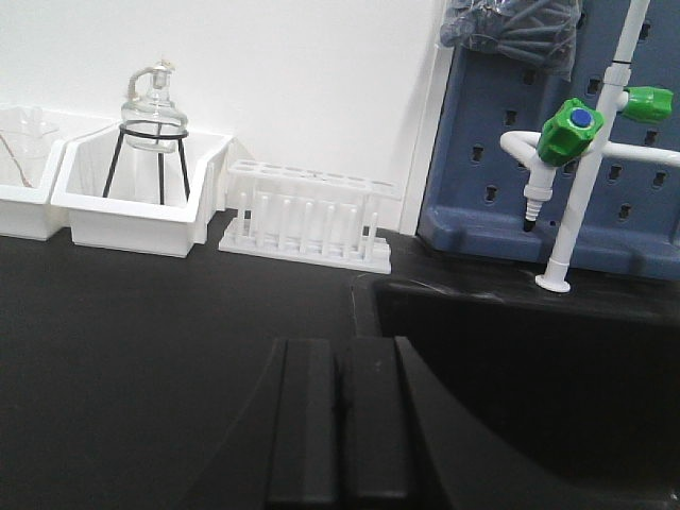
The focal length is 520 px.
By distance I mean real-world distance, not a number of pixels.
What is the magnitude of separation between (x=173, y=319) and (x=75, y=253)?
185 millimetres

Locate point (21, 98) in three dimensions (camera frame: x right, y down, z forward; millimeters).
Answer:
(-461, -204, 767)

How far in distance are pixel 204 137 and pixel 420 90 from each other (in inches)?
12.85

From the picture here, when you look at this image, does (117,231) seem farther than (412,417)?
Yes

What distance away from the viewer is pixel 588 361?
67.2 cm

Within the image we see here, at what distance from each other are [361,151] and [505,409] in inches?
16.48

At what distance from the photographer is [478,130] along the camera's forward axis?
772 millimetres

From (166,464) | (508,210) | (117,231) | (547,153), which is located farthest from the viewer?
(508,210)

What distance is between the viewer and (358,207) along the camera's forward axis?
688 millimetres

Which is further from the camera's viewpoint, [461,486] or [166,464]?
[166,464]

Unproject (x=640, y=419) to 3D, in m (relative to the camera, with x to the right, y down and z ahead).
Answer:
(0.413, 0.249, 0.735)

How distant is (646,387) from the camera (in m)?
0.711

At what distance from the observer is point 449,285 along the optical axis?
67.3 cm

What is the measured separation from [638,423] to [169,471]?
66.6 centimetres

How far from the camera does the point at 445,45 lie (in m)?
0.683

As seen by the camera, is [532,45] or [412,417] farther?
[532,45]

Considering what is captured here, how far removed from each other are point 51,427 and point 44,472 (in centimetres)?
4.0

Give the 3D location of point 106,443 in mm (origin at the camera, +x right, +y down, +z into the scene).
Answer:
(-152, 133, 345)

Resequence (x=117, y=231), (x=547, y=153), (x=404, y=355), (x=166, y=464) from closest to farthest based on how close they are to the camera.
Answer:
1. (x=404, y=355)
2. (x=166, y=464)
3. (x=547, y=153)
4. (x=117, y=231)

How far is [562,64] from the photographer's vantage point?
0.688 m

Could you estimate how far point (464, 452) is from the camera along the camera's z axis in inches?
3.04

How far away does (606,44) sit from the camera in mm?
723

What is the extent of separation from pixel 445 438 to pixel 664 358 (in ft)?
2.367
